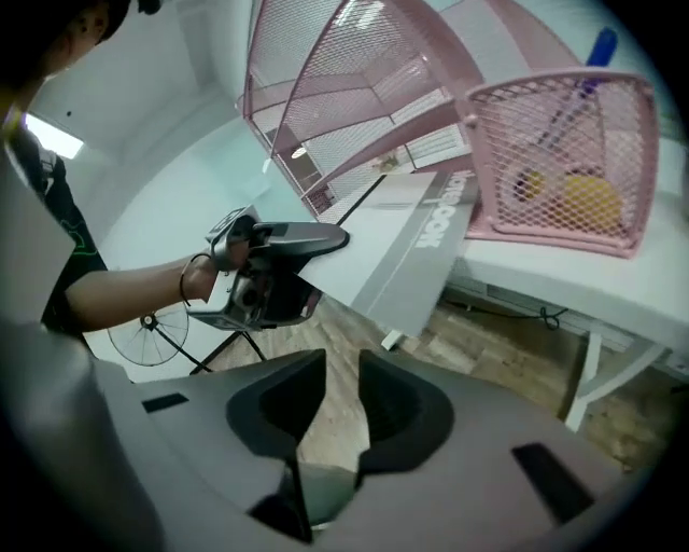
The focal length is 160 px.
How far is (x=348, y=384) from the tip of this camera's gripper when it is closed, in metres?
0.940

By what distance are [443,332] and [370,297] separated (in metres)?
0.895

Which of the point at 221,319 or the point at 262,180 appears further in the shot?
the point at 262,180

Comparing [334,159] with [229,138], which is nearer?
[334,159]

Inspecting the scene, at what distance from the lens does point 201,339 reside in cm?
172.3

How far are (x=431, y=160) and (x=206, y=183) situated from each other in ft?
7.697

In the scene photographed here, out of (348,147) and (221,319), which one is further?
(348,147)

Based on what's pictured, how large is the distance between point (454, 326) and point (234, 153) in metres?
2.803

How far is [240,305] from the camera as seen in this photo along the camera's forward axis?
140 millimetres

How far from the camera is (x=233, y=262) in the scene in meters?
0.143

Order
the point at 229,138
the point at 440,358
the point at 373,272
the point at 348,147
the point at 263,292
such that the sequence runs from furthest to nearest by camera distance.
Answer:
the point at 229,138
the point at 348,147
the point at 440,358
the point at 263,292
the point at 373,272

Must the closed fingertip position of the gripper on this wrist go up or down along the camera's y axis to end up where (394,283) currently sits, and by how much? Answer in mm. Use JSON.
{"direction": "up", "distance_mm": 46}

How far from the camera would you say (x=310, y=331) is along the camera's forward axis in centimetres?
138.0

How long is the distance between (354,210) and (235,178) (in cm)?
226.8

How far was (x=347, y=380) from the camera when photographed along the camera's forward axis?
86.4cm

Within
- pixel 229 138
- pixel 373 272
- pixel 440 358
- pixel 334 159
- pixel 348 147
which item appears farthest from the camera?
pixel 229 138

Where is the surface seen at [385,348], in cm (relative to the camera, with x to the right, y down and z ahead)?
(22.3, 41.7, 83.8)

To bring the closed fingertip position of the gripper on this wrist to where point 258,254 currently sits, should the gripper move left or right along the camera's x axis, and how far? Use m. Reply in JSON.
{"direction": "left", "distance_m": 0.084}

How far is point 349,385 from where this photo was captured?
0.829 m

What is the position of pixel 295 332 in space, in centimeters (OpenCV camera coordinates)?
(-48.2, 57.1, 148.0)

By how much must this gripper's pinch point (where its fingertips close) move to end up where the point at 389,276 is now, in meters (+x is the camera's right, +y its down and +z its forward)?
(0.039, -0.051, 0.009)

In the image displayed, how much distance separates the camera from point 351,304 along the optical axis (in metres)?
0.116

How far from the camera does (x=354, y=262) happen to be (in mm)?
139

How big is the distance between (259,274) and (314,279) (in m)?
0.068

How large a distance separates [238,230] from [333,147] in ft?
3.658

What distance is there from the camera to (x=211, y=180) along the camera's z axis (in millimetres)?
1497

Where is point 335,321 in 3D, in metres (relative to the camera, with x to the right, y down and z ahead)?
(-0.084, 0.402, 1.313)
